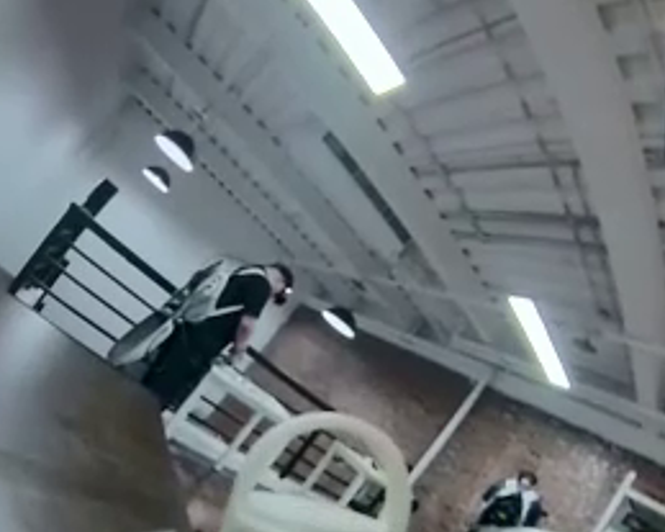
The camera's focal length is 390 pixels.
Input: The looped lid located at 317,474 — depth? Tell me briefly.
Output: Roughly 10.5 ft.
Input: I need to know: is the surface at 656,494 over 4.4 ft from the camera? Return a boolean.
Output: True
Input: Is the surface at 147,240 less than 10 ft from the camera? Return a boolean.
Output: False
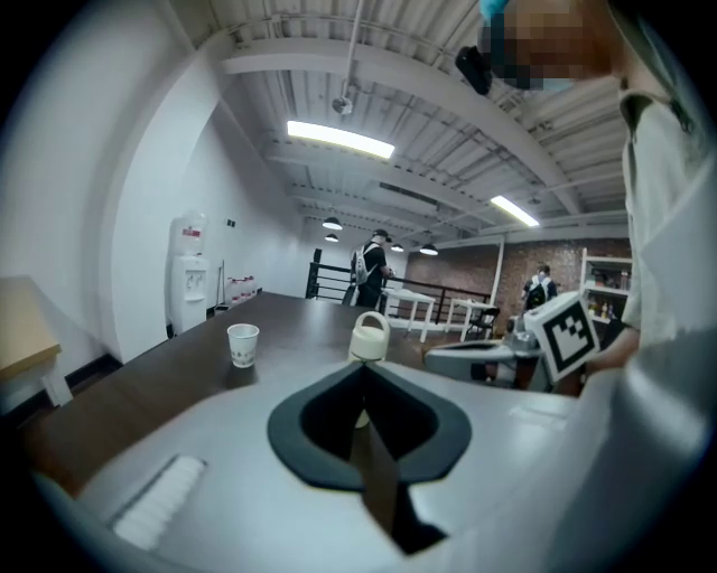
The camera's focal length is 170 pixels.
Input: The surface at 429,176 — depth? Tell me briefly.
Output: Roughly 8.8 ft.
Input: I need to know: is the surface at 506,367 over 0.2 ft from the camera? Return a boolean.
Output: True
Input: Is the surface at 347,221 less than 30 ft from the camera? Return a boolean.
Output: True
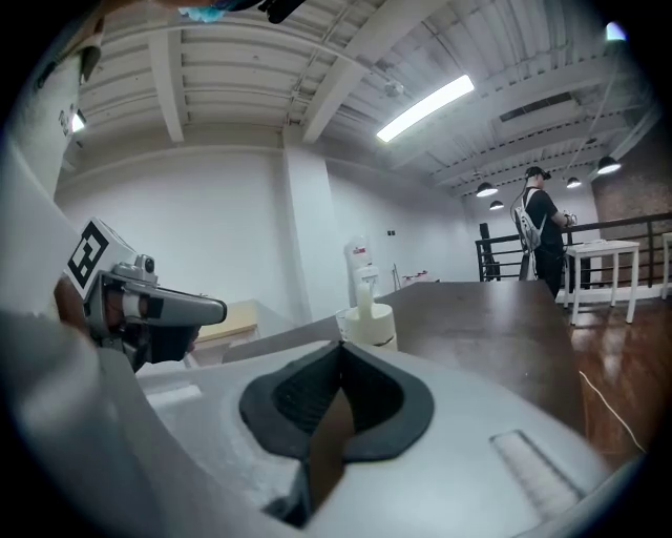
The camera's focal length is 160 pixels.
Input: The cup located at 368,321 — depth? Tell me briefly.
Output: Roughly 0.5 ft.
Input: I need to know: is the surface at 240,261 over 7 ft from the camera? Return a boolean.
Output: False
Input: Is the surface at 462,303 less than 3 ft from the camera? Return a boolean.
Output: True
